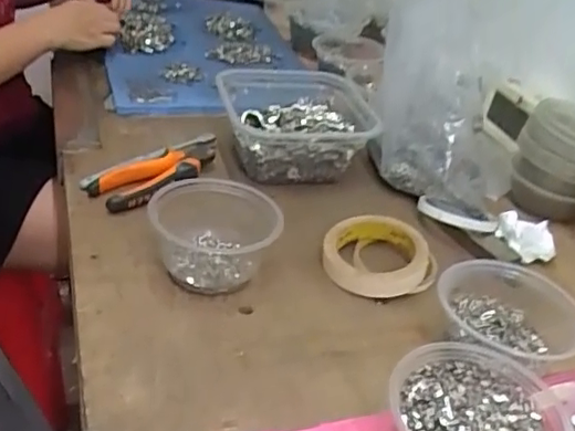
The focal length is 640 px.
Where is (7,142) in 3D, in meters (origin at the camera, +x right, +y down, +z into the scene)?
(-0.392, -0.103, 0.895)

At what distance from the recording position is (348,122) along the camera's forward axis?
750 mm

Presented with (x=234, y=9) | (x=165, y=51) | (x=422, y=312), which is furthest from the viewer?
(x=234, y=9)

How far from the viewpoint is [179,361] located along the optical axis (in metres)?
0.491

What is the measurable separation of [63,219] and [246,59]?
0.374m

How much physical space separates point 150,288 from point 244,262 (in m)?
0.088

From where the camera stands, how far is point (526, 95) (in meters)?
0.869

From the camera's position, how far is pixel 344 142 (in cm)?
69.5

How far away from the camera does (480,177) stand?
0.752 m

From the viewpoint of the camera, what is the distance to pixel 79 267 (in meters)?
0.564

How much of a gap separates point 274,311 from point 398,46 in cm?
32.9

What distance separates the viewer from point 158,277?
0.561 metres

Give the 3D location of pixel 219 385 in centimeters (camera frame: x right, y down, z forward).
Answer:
(-5.1, 12.7, 47.8)

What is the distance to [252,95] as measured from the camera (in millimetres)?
820

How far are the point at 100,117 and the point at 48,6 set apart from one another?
0.358 metres

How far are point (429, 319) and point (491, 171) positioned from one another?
0.906 ft

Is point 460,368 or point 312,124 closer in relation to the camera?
point 460,368

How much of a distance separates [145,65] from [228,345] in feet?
1.765

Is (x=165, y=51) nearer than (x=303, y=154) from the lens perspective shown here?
No

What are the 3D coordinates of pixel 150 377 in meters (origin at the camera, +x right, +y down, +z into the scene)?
(-0.101, 0.120, 0.474)

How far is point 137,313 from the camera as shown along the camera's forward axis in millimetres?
530

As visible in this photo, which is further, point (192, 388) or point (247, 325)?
point (247, 325)

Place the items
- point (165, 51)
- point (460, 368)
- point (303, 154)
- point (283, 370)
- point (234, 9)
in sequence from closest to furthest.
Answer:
point (460, 368) < point (283, 370) < point (303, 154) < point (165, 51) < point (234, 9)
